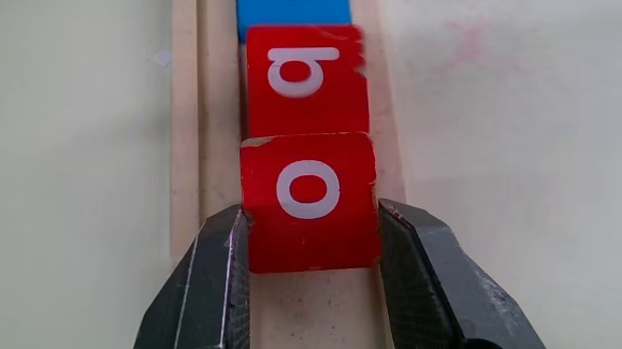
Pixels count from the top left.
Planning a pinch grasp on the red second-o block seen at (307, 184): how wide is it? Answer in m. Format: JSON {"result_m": 0.029}
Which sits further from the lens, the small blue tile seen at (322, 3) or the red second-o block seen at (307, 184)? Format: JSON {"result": "small blue tile"}
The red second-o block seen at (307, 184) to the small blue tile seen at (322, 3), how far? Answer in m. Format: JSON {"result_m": 0.054}
